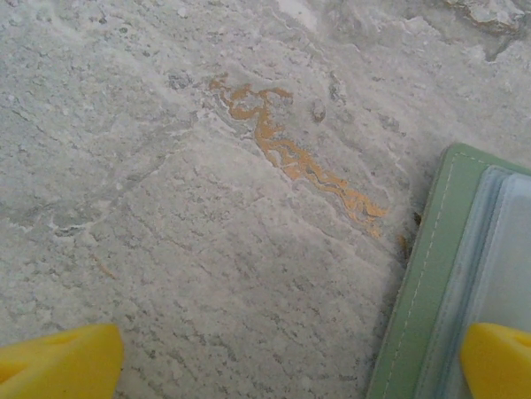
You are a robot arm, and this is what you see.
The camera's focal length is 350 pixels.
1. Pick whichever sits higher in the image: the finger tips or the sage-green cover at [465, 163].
the sage-green cover at [465, 163]
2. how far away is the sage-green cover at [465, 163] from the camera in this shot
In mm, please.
105
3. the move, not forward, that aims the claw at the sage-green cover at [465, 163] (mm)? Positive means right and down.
52, -40
